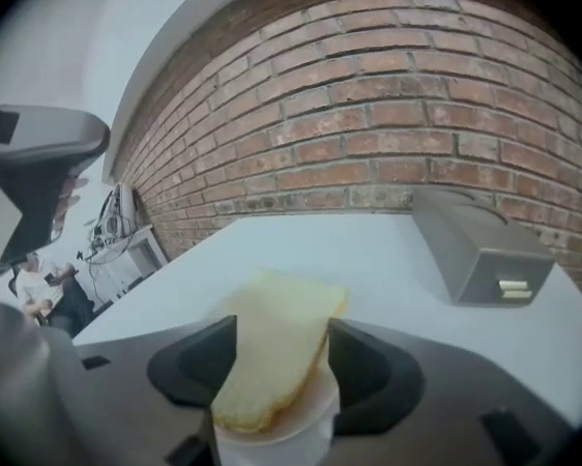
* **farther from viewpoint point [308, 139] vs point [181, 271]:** Point [308, 139].
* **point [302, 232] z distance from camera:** 32.7 cm.
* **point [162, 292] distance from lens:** 20.9 cm.
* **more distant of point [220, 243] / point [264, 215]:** Point [264, 215].
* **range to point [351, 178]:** 33.3 cm.
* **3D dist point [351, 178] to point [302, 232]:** 16.4 cm.
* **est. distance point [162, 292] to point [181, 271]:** 5.9 cm.
